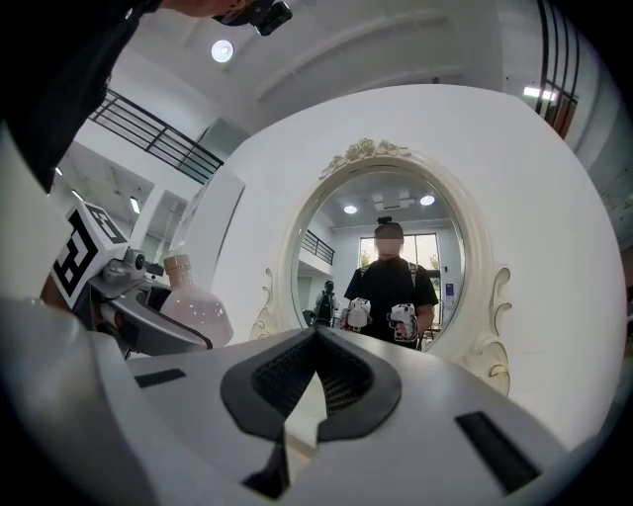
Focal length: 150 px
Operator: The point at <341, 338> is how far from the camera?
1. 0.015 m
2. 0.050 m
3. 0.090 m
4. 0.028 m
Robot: 3
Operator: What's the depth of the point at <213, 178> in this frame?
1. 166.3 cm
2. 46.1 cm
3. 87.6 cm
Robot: 3
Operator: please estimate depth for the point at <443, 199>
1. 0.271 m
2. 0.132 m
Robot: 1
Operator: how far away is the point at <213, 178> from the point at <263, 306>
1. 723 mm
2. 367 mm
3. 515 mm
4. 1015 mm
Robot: 4
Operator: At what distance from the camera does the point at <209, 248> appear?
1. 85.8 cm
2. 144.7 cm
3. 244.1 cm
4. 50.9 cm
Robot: 1
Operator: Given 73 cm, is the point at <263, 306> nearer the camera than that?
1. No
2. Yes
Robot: 2
